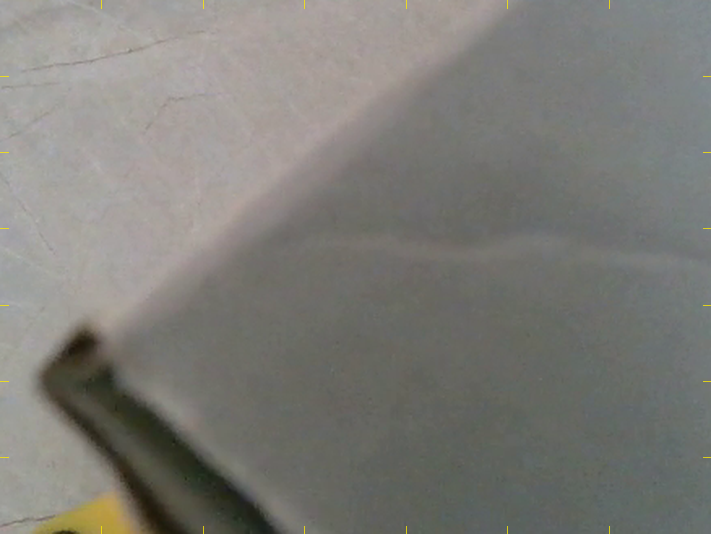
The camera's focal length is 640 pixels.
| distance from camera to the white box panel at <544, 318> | 0.169 m |
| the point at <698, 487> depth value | 0.175 m |
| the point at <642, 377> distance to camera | 0.174 m |
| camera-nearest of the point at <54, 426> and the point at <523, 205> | the point at <54, 426> |
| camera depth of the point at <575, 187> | 0.175 m |
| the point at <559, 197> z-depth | 0.173 m |
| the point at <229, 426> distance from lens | 0.145 m |
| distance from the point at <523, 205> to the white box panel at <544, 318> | 0.030 m |
